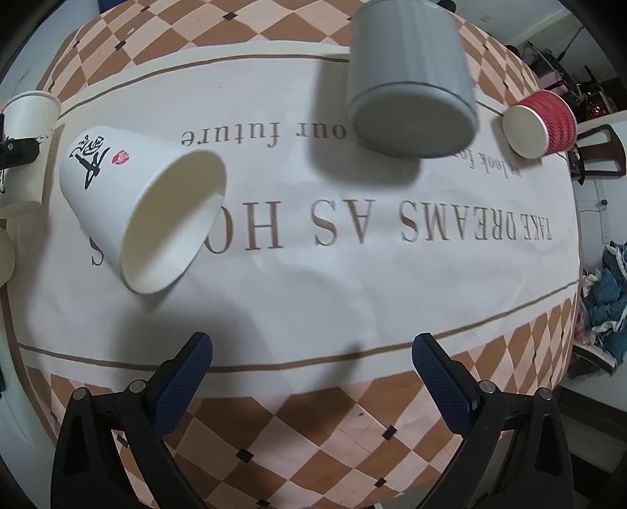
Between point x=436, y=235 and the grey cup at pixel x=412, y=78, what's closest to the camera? grey cup at pixel x=412, y=78
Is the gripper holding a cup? No, there's nothing between its fingers.
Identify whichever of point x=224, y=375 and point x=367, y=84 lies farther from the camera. point x=224, y=375
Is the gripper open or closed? It's open.
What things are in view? Paper cups, a grey cup, a red ridged cup, a checkered tablecloth with printed text, a wooden chair, a pile of blue fabric and black gripper fingers.
